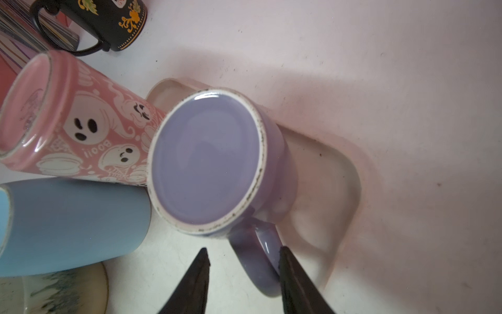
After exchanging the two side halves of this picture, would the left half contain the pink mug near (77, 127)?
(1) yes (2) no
(2) no

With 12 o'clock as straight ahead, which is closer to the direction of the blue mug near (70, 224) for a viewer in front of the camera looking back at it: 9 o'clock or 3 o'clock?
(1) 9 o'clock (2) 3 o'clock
(2) 3 o'clock

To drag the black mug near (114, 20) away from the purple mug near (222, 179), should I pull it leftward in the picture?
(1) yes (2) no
(1) yes

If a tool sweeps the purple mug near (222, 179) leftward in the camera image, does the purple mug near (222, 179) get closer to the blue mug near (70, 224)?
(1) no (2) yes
(2) yes

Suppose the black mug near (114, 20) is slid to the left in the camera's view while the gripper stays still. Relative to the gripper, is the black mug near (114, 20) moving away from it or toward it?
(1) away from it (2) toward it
(1) away from it

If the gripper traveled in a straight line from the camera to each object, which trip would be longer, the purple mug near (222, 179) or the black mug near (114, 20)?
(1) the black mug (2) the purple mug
(1) the black mug

